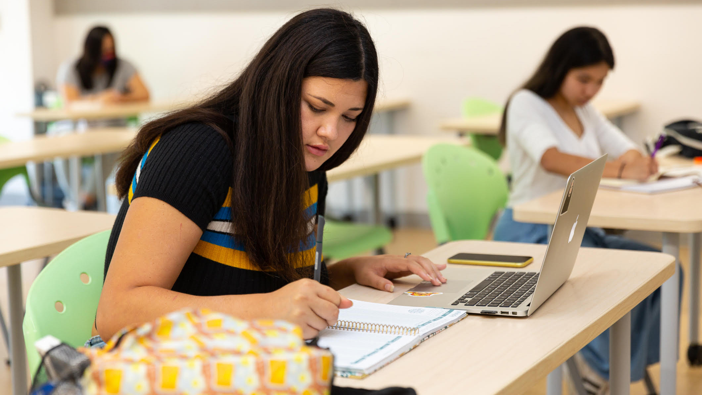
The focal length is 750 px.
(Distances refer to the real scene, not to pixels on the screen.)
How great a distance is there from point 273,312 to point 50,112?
15.0 ft

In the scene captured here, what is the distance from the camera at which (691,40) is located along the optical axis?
429 centimetres

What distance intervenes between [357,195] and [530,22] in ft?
5.47

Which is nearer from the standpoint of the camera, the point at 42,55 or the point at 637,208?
the point at 637,208

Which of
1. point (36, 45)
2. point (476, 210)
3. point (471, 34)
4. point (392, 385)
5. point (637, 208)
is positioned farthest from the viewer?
point (36, 45)

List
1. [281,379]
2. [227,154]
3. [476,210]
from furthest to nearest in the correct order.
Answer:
[476,210] → [227,154] → [281,379]

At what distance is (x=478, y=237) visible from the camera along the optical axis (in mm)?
2383

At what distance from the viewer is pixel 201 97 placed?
1.31 metres

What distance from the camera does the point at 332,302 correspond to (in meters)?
0.90

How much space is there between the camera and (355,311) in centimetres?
108

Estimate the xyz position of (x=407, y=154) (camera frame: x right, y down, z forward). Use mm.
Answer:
(239, -180, 3201)

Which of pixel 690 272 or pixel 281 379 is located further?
pixel 690 272

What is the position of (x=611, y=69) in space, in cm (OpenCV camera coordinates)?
(86, -42, 249)

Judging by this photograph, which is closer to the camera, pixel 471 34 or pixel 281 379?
pixel 281 379

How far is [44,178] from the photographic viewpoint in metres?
5.45

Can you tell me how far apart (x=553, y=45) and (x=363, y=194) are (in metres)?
2.93

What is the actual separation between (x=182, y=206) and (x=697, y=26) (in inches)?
159

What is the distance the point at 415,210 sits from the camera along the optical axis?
17.1 ft

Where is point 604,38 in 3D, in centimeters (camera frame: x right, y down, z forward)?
(83, -52, 248)

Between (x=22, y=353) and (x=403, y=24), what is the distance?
3761 millimetres

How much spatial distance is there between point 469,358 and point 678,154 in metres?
2.24

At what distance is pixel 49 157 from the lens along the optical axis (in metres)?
3.31

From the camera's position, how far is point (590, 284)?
4.11 feet
